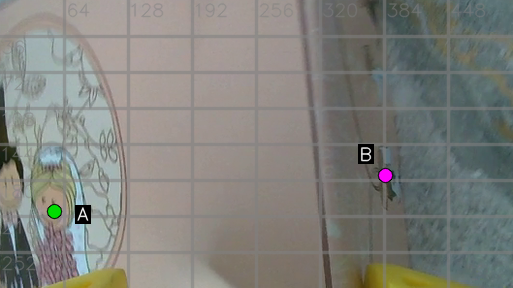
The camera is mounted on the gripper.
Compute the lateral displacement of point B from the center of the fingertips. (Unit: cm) 5.0 cm to the right.
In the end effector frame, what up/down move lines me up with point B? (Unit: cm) 0.4 cm up.
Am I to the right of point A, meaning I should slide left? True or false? True.
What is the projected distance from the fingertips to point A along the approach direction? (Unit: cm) 4.9 cm.
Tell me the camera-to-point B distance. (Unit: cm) 13.3 cm.
